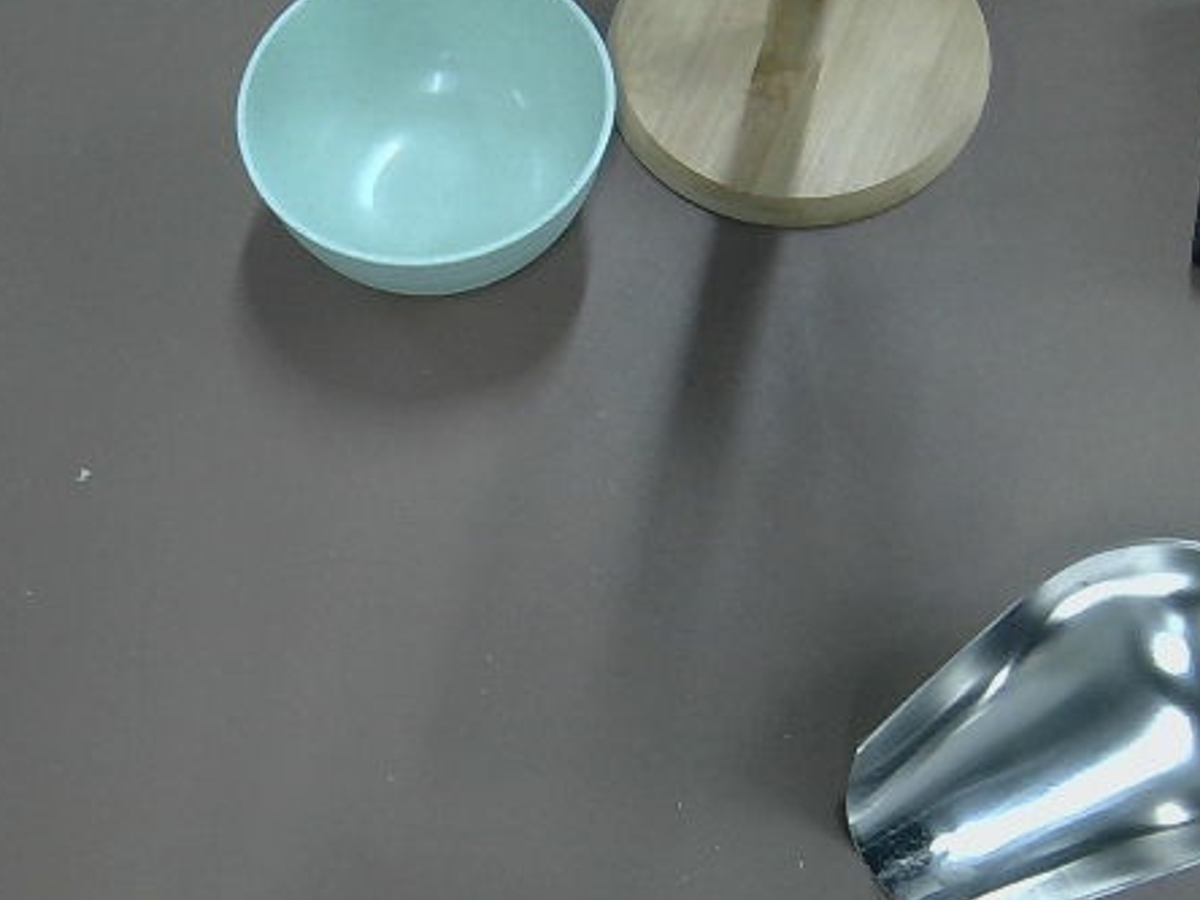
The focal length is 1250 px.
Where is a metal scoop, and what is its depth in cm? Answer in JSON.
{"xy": [1141, 712], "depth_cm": 39.1}
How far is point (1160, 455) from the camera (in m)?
0.45
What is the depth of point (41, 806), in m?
0.44
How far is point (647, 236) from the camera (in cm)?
48.8
